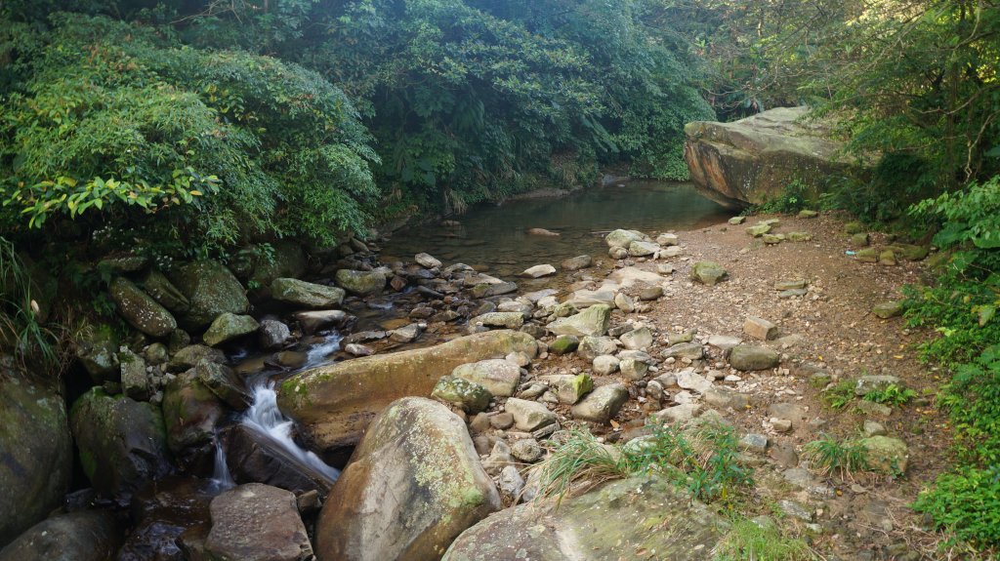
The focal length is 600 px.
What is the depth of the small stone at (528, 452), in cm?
421.9
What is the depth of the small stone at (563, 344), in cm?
585.5
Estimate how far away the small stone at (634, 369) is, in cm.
517.2
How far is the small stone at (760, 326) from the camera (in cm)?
546.9
